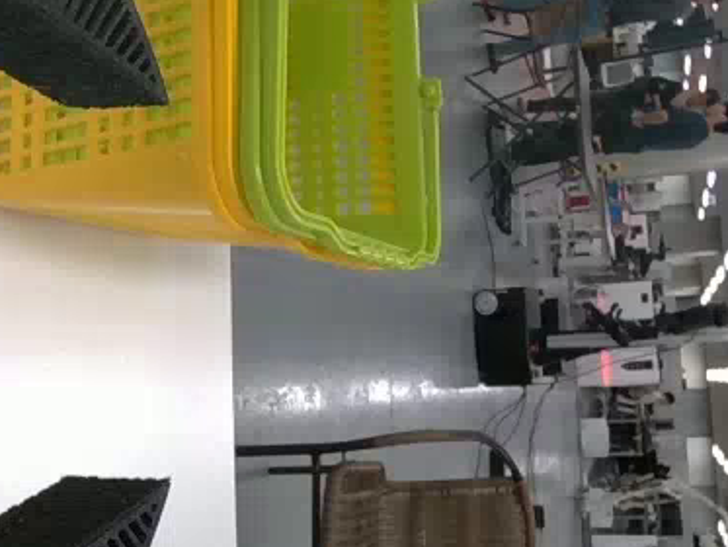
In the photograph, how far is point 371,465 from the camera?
1.765m

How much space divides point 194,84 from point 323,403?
2.242 meters

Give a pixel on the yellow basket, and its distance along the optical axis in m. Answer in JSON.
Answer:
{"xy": [96, 157], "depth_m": 0.404}

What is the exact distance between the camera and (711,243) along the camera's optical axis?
7.145 meters

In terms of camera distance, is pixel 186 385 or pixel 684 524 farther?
pixel 684 524

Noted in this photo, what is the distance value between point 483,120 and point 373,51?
4834mm

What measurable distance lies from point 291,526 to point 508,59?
4039mm

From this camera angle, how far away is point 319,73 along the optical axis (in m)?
0.603

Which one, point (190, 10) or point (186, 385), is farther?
point (186, 385)

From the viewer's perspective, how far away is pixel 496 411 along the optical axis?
4991 millimetres

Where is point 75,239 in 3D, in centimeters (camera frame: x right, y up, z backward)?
(-19.7, 2.3, -54.7)

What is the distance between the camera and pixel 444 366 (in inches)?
154.36

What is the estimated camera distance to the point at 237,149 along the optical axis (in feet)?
1.160

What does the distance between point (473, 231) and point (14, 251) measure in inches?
172.57

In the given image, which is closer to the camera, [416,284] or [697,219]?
[416,284]

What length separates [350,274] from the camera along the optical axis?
2.864 m

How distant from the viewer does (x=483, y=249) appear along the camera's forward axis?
4980mm

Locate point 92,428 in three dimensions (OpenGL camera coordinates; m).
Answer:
(-0.186, -0.108, -0.547)
